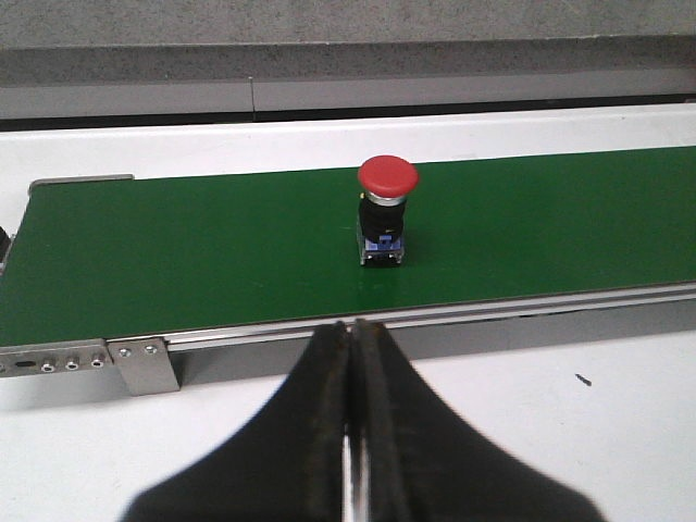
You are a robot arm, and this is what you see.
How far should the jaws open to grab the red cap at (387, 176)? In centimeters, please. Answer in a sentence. The physical width of the red cap at (387, 176) comes out to 3.7 cm.
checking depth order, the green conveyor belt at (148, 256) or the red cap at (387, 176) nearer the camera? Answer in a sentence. The nearer to the camera, of the green conveyor belt at (148, 256) and the red cap at (387, 176), is the red cap.
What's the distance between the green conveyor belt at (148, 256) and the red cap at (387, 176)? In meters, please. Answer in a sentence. The direct distance between the green conveyor belt at (148, 256) and the red cap at (387, 176) works out to 0.180 m.
